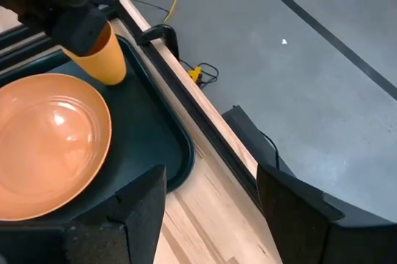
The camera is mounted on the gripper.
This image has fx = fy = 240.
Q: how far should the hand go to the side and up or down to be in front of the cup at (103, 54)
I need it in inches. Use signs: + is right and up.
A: -5.7, 1.6
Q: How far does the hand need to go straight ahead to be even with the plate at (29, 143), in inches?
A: 10.6
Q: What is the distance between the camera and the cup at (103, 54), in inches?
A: 14.1
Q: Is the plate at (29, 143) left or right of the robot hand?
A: left
